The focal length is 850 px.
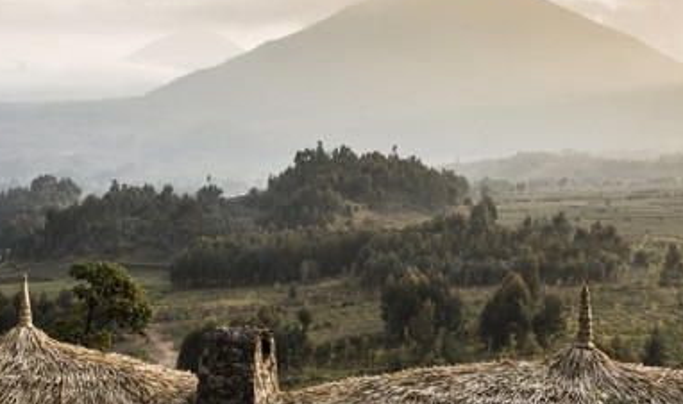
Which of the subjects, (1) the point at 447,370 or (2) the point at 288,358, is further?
(2) the point at 288,358

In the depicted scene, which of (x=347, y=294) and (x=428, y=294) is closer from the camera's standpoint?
(x=428, y=294)

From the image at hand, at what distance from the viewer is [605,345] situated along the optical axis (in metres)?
47.6

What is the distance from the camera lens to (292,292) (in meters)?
78.9

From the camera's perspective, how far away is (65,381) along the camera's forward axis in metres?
13.9

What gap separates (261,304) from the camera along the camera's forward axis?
74204 mm

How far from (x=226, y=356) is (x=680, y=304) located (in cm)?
5962

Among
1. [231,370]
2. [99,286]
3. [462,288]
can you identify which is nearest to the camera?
[231,370]

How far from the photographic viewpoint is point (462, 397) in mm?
13038

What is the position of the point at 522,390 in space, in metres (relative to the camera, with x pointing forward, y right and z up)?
(12.93, 2.77, -2.89)

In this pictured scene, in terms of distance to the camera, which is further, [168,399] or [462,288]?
[462,288]

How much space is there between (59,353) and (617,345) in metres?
40.8

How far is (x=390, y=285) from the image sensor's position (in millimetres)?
66391

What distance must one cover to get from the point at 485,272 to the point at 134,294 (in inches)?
2067

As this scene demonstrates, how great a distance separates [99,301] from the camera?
30511mm

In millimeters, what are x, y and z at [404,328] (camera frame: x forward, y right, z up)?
(61367, 4590, -9191)

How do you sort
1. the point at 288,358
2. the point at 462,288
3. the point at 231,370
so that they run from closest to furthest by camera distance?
the point at 231,370, the point at 288,358, the point at 462,288

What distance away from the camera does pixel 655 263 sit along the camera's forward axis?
264 feet

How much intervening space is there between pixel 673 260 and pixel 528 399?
70.6 metres

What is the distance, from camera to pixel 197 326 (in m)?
64.3

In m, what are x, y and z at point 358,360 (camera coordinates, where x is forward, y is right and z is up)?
(57.10, 1.14, -10.77)

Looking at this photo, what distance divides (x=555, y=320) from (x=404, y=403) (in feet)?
155

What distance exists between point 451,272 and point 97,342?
53.1 m
